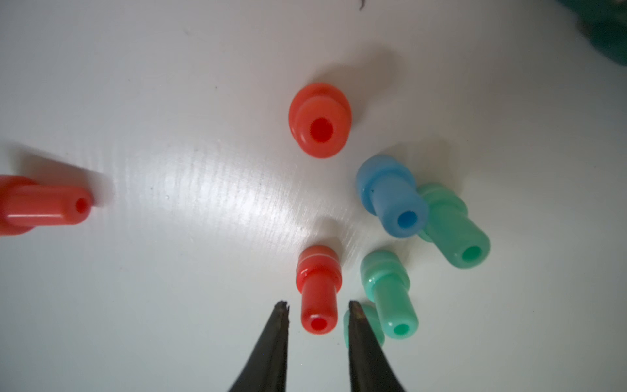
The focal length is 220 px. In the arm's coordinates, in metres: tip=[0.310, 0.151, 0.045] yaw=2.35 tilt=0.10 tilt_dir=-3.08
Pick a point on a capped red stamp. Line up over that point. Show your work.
Capped red stamp: pixel (319, 288)
Where the gripper would land: (319, 313)
Error right in the image ≈ 0.000 m
Error up in the image ≈ 0.004 m
Image right, in the arm's axes = (cos(yaw), sin(yaw)) = (cos(2.35), sin(2.35)) = (-0.703, 0.711)
Image up, in the arm's axes = (-sin(yaw), cos(yaw)) = (-0.711, -0.703)
Move = error right × image right + error up × image up = 0.000 × (-0.703, 0.711) + 0.004 × (-0.711, -0.703) = (-0.003, -0.003) m
New position = tip + move = (0.310, 0.151) + (-0.003, -0.003) = (0.307, 0.148) m
Length of the move = √((-0.003)² + (-0.003)²) = 0.004 m
Lined up before moving (within 0.02 m)? 0.004 < 0.02, so yes
